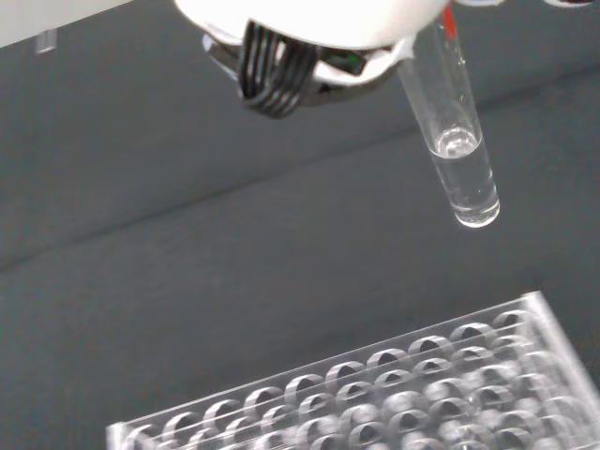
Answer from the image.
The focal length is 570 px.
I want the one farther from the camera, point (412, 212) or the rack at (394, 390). point (412, 212)
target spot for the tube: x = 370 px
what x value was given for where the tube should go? the x value given is 370 px.
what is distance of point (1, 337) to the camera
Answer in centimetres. approximately 45.8cm
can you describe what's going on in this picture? a white robot gripper or similar device at the top is by a clear tube with some clear liquid in it. below it is a see-through plastic rack with rows of holes, sitting on a dark surface.
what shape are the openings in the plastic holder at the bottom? they're round.
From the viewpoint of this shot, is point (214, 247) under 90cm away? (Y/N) Y
